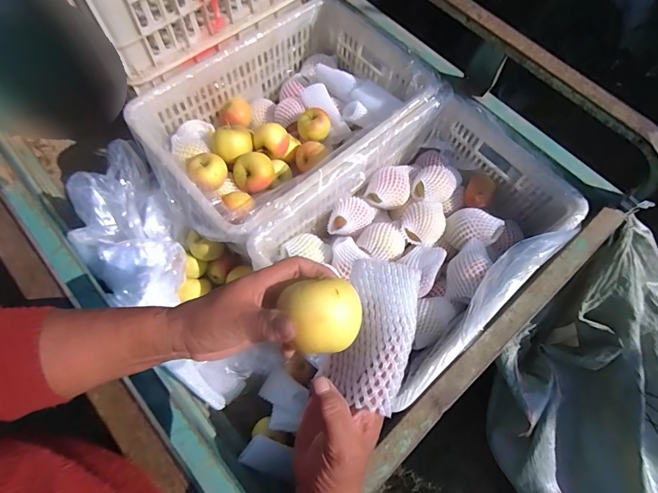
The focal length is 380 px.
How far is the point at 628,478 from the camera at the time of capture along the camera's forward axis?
0.834 metres

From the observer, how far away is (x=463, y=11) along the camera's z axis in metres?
0.690

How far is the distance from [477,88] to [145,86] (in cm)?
65.6

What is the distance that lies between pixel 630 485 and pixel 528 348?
328mm

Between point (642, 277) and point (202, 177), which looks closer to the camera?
point (202, 177)

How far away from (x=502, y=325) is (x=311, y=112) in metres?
0.544

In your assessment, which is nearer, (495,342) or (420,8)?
(495,342)

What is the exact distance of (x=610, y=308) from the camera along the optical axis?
2.689ft

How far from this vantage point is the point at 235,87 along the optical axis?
2.793 ft

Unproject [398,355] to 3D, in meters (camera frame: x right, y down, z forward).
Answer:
(0.058, 0.091, 0.320)

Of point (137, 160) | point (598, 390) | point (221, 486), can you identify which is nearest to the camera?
point (221, 486)

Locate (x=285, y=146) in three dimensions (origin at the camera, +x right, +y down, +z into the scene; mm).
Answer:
(-87, -197, 758)

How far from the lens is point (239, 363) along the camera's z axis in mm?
736

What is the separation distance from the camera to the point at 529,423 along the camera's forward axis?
91.4cm

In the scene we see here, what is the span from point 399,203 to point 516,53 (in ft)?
1.067

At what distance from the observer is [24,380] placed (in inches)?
12.27

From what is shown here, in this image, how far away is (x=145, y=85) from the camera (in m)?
0.741

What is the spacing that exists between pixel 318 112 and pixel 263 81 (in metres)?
0.194

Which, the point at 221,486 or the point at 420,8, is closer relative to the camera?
the point at 221,486

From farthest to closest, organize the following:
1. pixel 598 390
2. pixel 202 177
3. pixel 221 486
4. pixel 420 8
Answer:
pixel 420 8 > pixel 598 390 > pixel 202 177 > pixel 221 486

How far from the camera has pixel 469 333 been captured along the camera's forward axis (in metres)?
0.588

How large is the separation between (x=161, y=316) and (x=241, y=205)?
1.240 feet

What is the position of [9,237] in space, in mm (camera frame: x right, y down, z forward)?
(-406, -12, 489)
